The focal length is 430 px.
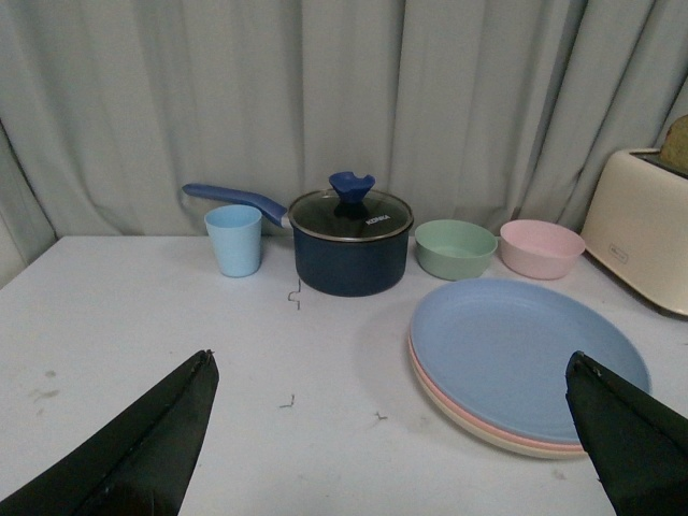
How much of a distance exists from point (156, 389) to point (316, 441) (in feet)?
1.057

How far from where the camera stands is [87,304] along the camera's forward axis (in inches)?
21.52

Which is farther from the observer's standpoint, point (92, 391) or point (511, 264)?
point (511, 264)

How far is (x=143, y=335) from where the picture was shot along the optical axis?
0.498 m

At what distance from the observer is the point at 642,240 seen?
22.51 inches

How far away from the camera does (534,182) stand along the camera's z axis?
2.204ft

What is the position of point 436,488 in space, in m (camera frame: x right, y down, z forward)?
(0.074, 0.179, 0.340)

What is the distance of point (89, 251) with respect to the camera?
669mm

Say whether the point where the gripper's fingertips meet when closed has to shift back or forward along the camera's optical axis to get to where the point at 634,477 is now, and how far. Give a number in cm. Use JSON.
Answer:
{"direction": "back", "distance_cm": 2.2}

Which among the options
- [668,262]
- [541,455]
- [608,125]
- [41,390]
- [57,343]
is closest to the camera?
[541,455]

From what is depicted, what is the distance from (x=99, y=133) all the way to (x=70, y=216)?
0.534 ft

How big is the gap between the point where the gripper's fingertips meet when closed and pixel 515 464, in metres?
0.326

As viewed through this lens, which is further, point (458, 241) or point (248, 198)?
point (458, 241)

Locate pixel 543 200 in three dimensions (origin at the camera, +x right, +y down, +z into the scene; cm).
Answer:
(32.1, -10.2, 68.7)

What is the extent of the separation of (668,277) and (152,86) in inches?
27.55

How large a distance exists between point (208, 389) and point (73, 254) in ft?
2.257

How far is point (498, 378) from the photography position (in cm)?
43.6

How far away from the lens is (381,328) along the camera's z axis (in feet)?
1.698

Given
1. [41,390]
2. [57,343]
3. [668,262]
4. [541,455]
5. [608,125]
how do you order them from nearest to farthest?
[541,455] → [41,390] → [57,343] → [668,262] → [608,125]

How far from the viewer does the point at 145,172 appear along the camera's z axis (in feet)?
2.026

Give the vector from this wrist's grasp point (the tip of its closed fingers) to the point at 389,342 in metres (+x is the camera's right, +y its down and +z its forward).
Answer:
(0.044, 0.069, 0.394)

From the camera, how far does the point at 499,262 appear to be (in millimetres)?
664

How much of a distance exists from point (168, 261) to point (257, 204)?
165 mm

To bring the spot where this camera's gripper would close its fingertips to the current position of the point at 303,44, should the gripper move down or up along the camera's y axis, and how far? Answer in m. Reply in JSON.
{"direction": "up", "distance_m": 0.291}

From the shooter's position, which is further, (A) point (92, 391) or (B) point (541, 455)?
(A) point (92, 391)

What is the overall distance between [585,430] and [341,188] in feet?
1.581

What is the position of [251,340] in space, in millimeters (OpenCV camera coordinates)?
(-107, 88, 494)
